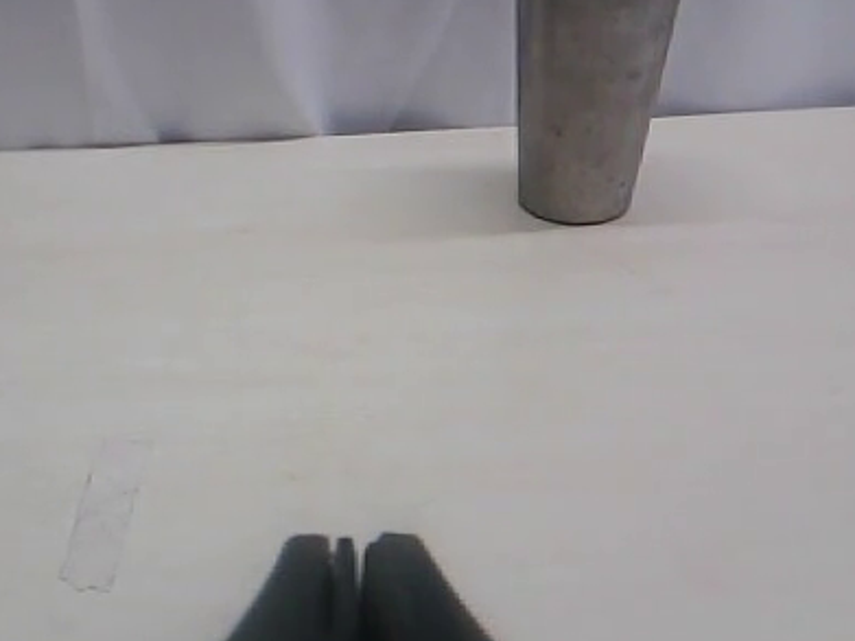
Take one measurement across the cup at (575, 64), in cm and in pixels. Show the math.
Actual size ≈ 7.2 cm
Endpoints: (514, 64), (665, 64)
Size in the image = 665 − 514 = 151 px
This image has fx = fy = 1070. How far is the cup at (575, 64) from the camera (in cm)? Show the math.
Depth = focal length × actual size ÷ size in the image = 1070 × 7.2 ÷ 151 = 51.0 cm
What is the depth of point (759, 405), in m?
0.428
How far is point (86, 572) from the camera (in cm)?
35.8
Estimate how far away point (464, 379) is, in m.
0.447
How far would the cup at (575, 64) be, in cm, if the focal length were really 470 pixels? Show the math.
Depth = focal length × actual size ÷ size in the image = 470 × 7.2 ÷ 151 = 22.4 cm
